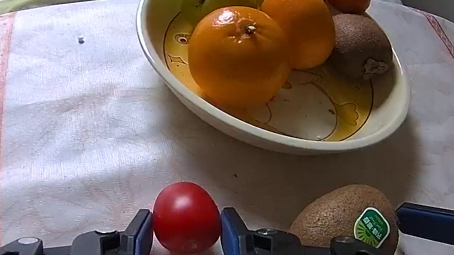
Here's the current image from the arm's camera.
**Question:** Considering the gripper fingers open to 3.1 cm, is the small orange fruit at 239,61 narrow enough to fit between them?
1) No
2) Yes
**Answer:** 1

**Question:** If the small orange fruit at 239,61 had to go to where the small red tomato at 186,216 is, what would the move be in the camera's left/right, up/down and forward/back directions?
1) 2.8 cm to the right, 7.3 cm down and 4.3 cm back
2) 2.8 cm to the left, 7.3 cm up and 4.3 cm back
3) 2.8 cm to the right, 7.3 cm up and 4.3 cm back
4) 2.8 cm to the left, 7.3 cm down and 4.3 cm back
**Answer:** 4

